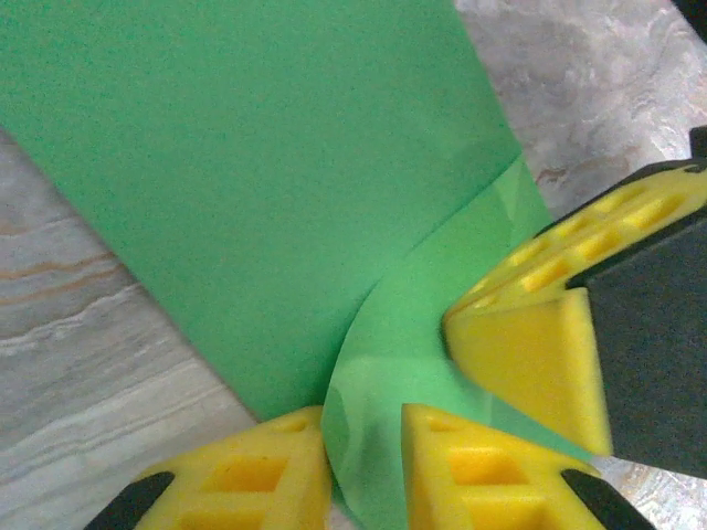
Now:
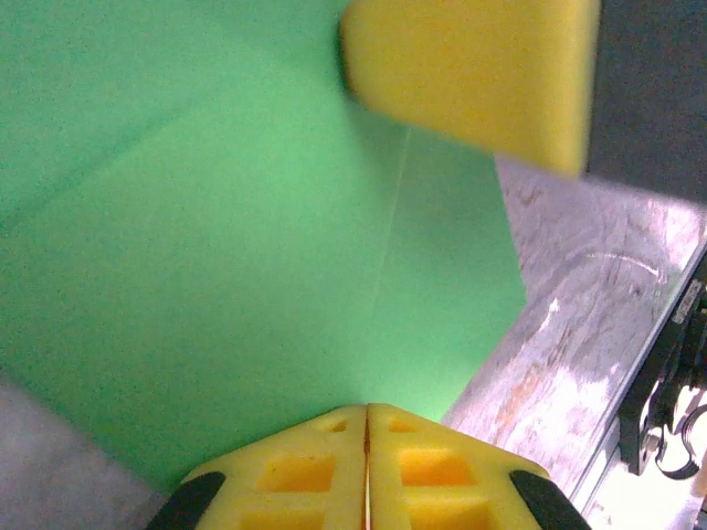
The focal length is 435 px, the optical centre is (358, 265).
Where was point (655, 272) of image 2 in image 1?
out of view
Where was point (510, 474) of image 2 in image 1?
on the gripper
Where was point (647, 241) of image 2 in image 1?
out of view
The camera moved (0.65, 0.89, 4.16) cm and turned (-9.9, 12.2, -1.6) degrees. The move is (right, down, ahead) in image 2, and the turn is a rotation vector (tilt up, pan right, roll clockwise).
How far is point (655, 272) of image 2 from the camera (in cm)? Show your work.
Match in image 1: out of view, so can't triangulate
Depth ≈ 23.2 cm
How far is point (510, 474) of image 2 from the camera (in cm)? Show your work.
Match in image 1: it moves with the camera, so can't triangulate
Depth ≈ 6.2 cm
